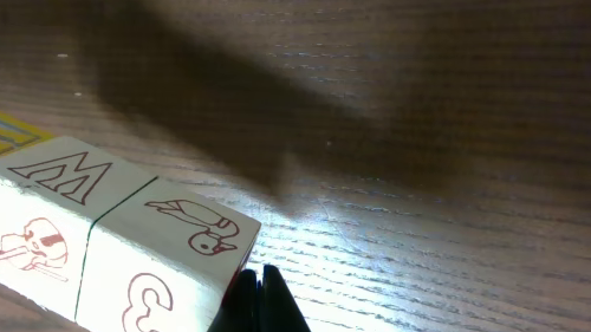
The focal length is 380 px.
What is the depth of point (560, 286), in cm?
10.7
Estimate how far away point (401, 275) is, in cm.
12.3
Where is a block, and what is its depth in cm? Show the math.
Position in the image: (171, 242)
Opposite edges: (92, 232), (220, 301)
Apparent size = √((220 − 92)² + (301 − 232)²) = 145 px
Actual size ≈ 3.0 cm
Depth = focal length × actual size ÷ apparent size = 380 × 3.0 ÷ 145 = 7.9 cm
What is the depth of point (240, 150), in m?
0.14
